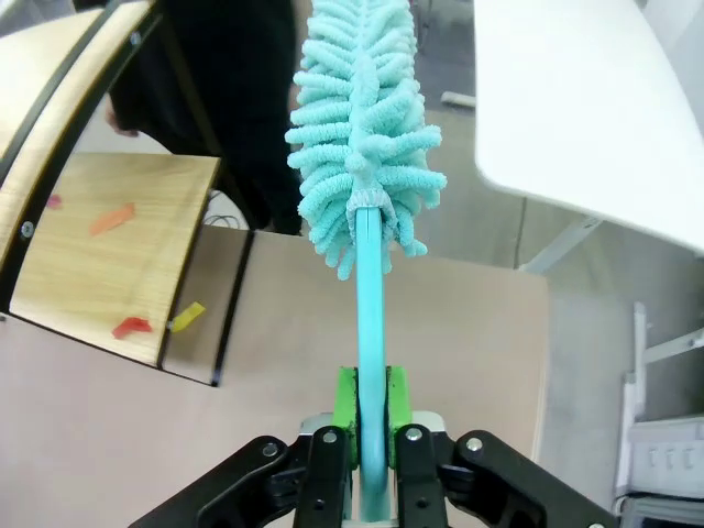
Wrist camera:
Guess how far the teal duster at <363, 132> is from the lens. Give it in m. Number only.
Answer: 0.14
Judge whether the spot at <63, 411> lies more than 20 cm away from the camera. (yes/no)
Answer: Yes.
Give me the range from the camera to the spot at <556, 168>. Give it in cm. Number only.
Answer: 56
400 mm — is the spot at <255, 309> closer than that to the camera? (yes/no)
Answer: No.
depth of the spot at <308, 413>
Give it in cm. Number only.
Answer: 43
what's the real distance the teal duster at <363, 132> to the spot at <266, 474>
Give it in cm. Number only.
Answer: 12
